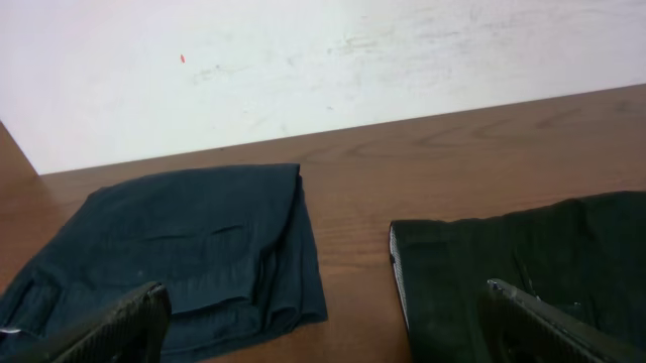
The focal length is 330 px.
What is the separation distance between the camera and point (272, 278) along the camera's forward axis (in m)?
0.277

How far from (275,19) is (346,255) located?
381 mm

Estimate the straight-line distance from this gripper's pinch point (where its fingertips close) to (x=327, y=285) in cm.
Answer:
21.8

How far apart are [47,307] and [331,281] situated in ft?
0.754

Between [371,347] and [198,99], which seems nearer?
[371,347]

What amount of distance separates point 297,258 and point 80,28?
19.64 inches

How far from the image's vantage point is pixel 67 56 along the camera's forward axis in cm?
51.3

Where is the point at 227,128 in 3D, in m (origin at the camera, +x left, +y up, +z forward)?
(0.177, 0.096, 0.590)

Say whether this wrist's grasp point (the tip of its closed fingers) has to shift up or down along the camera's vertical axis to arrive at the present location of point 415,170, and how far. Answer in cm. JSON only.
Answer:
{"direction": "up", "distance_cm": 4.9}

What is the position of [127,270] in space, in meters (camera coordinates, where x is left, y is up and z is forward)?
(0.173, -0.078, 0.284)

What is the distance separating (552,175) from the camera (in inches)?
15.76

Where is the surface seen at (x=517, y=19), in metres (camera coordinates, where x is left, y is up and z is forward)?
(-0.309, 0.262, 0.524)

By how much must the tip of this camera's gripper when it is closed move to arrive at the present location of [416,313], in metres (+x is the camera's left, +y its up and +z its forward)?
(-0.070, -0.066, 0.153)

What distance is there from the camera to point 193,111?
1.871 feet

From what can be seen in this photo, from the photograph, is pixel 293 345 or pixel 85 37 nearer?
pixel 293 345

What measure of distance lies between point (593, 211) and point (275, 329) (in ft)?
1.030

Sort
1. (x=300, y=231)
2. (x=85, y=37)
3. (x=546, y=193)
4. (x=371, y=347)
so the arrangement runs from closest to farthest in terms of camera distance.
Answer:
1. (x=371, y=347)
2. (x=300, y=231)
3. (x=546, y=193)
4. (x=85, y=37)

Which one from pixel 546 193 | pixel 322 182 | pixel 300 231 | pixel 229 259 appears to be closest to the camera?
pixel 229 259

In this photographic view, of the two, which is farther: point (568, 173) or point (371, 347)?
point (568, 173)

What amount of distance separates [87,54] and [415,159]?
21.11 inches

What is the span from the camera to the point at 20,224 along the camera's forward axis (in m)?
0.476

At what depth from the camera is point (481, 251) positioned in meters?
0.290

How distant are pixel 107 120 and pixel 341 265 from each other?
50.8 centimetres

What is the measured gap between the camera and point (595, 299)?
0.809 ft

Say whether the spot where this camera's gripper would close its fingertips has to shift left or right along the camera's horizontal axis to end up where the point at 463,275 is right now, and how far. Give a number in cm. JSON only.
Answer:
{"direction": "right", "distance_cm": 11.5}

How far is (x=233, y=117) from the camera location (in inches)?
22.83

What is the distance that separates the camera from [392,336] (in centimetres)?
25.4
